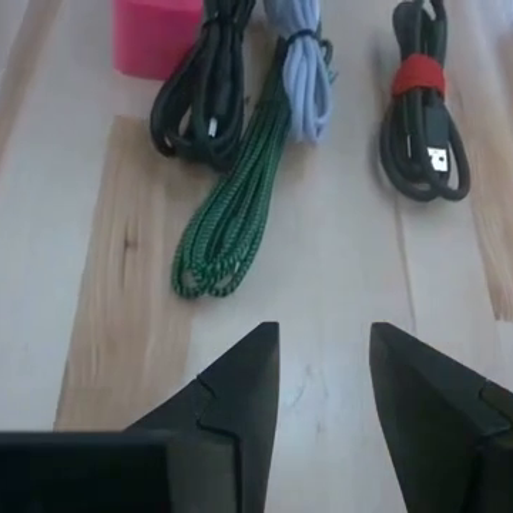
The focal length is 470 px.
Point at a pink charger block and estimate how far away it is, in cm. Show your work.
Position in the image: (156, 23)
Edges: (114, 39), (194, 39)
Size in pixels = 194 - 114 = 80 px
Physical size: about 3.2 cm
Depth = focal length * physical size / size in pixels = 470 * 3.2 / 80 = 18.8 cm
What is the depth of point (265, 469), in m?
0.083
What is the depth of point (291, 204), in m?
0.205
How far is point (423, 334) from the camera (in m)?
0.199
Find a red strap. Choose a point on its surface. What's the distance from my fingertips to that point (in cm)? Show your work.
Where the fingertips would meet: pixel (327, 338), depth: about 10.9 cm
Red strap: pixel (421, 73), depth: about 23.3 cm
Ahead = object depth - fingertip depth = 23.3 - 10.9 = 12.4 cm
Right of the fingertips: about 6.0 cm
Down from the fingertips: about -11.2 cm
Distance = sqrt(ahead^2 + right^2 + down^2) = sqrt(12.4^2 + 6.0^2 + (-11.2)^2) = 17.8 cm
